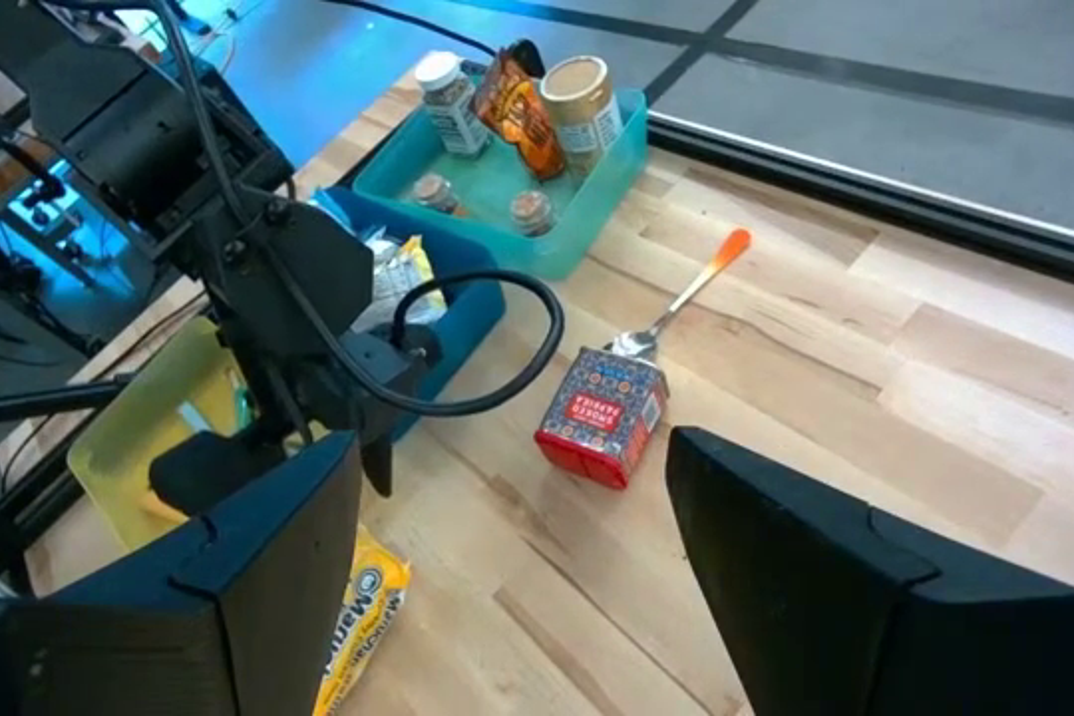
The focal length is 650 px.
What's the minimum gripper opening that fits around the small red carton? 68 mm
Estimate, in the real 3D scene, the distance from the small red carton at pixel column 603, row 410 to the orange-handled spoon at pixel column 635, row 345. 83 mm
